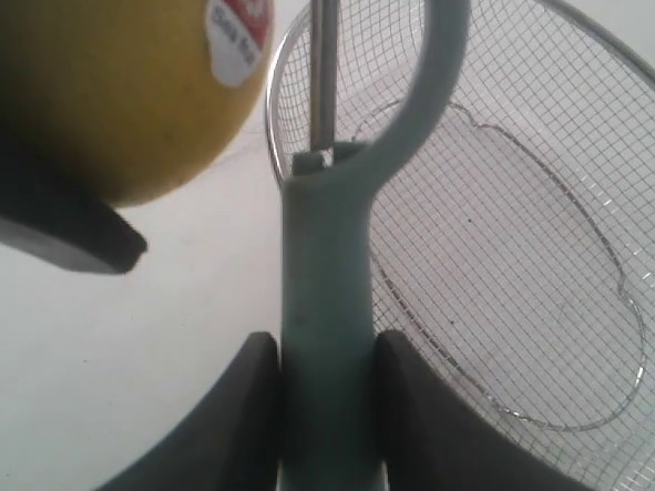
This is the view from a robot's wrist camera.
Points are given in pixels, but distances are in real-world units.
How far do you reckon the spot at pixel (627, 423) is from the spot at pixel (221, 159)? Tell me briefly.
Roughly 10.6 in.

Looking at this photo, what's the depth of the peeler? Tell me briefly.
The peeler sits about 4.1 in away.

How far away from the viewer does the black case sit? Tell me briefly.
The camera can't see the black case from here.

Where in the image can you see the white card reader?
I'd need a view that shows the white card reader, and this one doesn't.

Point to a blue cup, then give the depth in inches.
I don't see any blue cup in this image.

